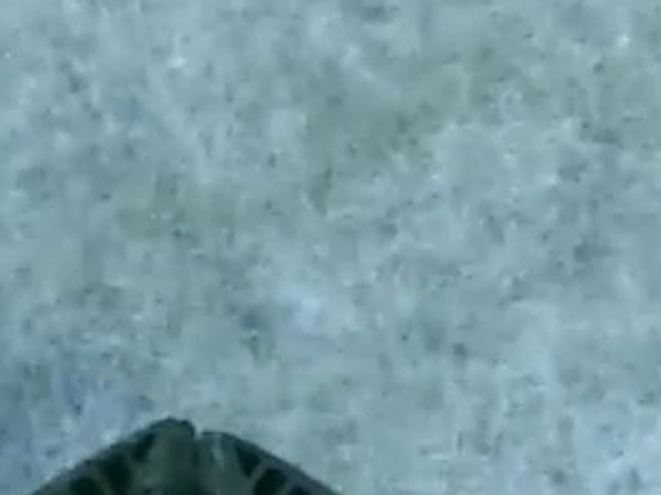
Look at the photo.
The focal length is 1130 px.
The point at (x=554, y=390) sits 0.14 meters from the camera.
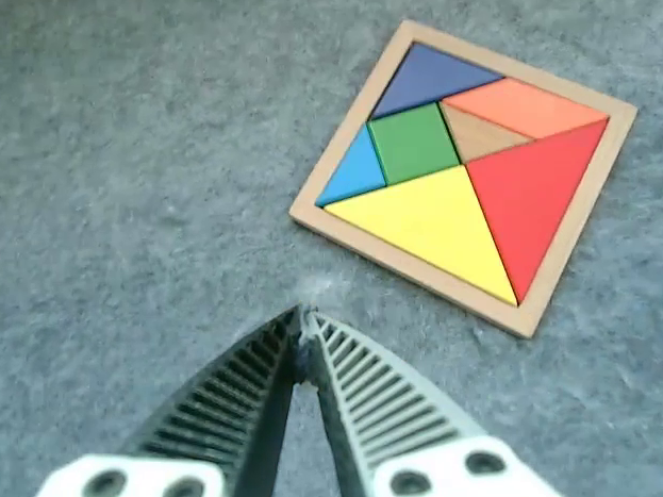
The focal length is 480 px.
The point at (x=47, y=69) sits 0.28 meters from the camera.
